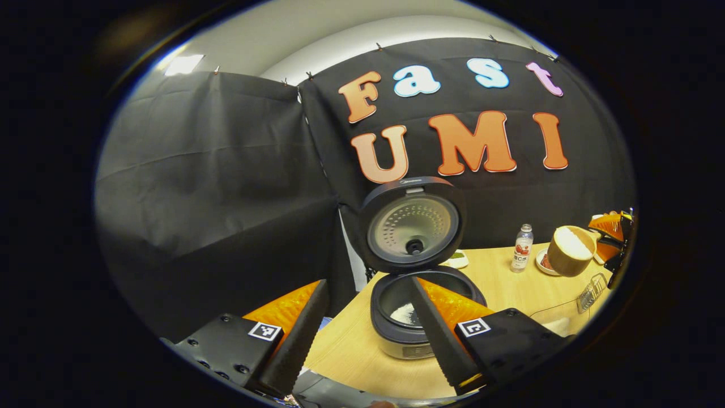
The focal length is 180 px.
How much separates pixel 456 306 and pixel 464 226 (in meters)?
0.296

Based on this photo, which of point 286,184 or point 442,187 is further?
point 286,184

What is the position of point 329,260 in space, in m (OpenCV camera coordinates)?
(-0.206, 0.372, 1.041)

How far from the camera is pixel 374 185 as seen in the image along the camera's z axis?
98.5 centimetres

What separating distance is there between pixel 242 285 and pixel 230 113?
2.909 feet

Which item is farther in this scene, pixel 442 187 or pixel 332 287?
pixel 332 287

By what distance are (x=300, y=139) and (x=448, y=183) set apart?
3.148 ft

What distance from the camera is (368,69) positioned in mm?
774

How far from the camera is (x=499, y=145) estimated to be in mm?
544

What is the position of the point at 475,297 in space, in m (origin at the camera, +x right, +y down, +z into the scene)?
(0.208, 0.192, 0.248)

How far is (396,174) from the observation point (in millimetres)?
846

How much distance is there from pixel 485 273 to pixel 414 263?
32.4 centimetres

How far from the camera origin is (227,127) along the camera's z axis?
57.5 centimetres

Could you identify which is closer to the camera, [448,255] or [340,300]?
[448,255]

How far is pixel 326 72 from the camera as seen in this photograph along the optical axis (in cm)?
93.2

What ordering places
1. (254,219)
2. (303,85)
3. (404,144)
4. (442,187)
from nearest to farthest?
1. (442,187)
2. (254,219)
3. (404,144)
4. (303,85)

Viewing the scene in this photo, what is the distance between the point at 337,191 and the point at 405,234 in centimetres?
77.6

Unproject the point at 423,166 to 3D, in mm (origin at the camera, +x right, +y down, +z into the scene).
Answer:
(268, -200, 760)

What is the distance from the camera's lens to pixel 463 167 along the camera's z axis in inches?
25.88

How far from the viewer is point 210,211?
0.475 m

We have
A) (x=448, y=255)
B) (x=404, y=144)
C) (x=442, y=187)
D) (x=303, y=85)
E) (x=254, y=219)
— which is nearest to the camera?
(x=442, y=187)

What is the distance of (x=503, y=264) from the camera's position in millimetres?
487

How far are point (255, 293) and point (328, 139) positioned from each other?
1.021 m
